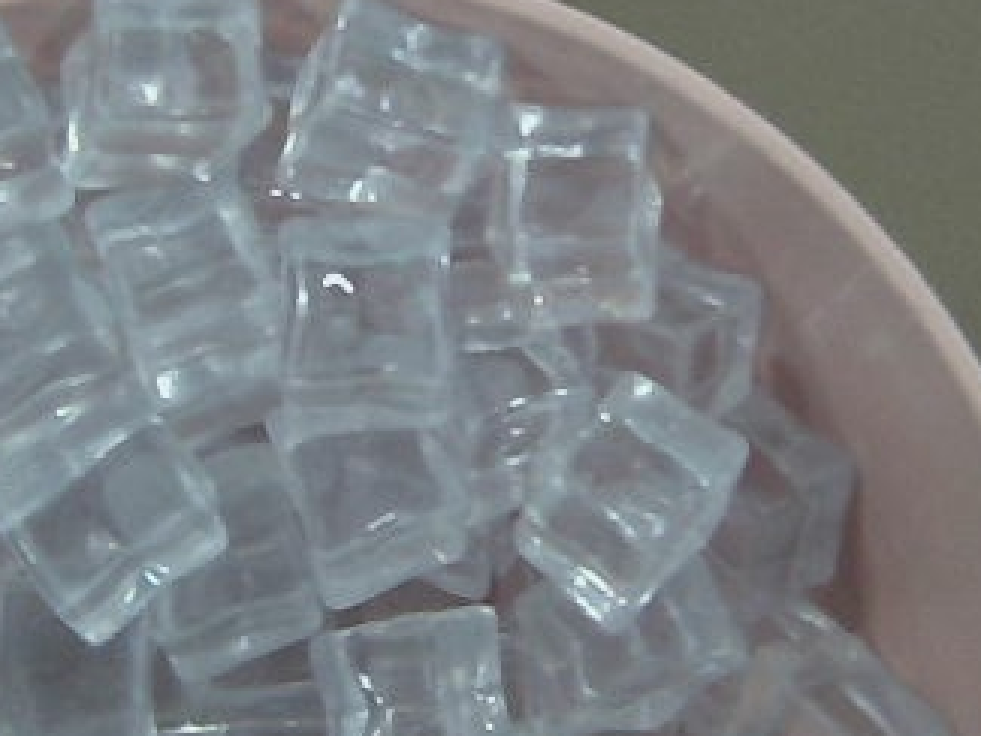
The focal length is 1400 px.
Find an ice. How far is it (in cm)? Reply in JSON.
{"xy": [629, 490], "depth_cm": 20.3}
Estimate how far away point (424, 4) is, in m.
0.192
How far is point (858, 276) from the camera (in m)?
0.201
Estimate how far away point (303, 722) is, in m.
0.207
